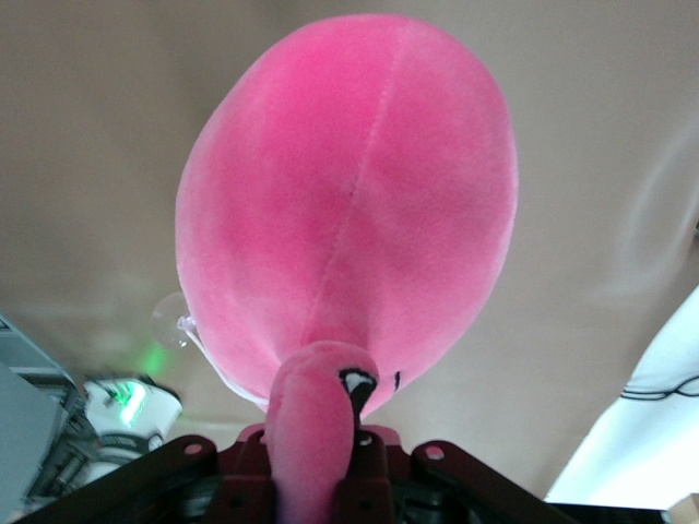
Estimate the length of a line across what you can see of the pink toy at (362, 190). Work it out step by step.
Actual size ≈ 14.9 cm
Endpoints: (225, 382), (464, 48)
Size in pixels = √((464 - 225)² + (382 - 48)²) = 411 px
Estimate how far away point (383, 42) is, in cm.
14.0
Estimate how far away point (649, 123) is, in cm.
42.1
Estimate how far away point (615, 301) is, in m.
0.622
